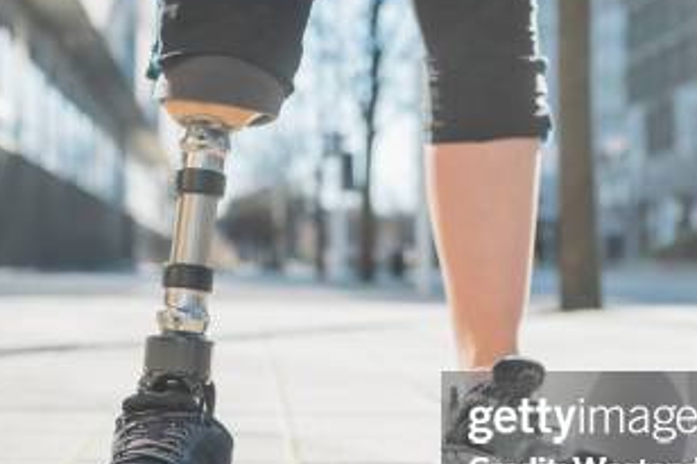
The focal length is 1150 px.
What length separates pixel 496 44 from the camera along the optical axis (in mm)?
2225

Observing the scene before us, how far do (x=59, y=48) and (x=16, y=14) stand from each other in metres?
4.73

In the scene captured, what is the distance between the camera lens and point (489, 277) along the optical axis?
220 cm

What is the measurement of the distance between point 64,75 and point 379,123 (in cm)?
916

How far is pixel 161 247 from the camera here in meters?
72.5

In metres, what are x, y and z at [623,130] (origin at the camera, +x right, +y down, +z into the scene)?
(16.53, -6.10, 69.84)

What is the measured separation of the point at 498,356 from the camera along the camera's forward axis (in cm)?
216

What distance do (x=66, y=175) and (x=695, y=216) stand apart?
3984cm

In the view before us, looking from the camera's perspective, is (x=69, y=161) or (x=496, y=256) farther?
(x=69, y=161)

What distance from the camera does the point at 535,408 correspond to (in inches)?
79.7

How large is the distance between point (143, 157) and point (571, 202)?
44856 millimetres

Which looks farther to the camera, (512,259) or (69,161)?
(69,161)

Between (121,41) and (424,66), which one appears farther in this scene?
(121,41)

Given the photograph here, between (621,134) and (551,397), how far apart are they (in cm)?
6892

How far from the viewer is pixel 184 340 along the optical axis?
5.47 ft

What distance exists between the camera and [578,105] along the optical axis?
31.0 feet

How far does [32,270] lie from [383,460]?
74.3 feet

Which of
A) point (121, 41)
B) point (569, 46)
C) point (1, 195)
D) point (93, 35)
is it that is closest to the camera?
point (569, 46)

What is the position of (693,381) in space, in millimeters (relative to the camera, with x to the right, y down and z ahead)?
(892, 387, 2976)

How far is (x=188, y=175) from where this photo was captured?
1.78 m

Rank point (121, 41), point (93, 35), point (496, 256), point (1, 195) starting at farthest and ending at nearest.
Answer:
point (121, 41) > point (93, 35) > point (1, 195) > point (496, 256)

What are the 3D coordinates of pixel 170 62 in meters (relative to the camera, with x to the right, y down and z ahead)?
(-0.27, -0.26, 1.77)

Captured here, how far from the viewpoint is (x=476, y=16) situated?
2211mm
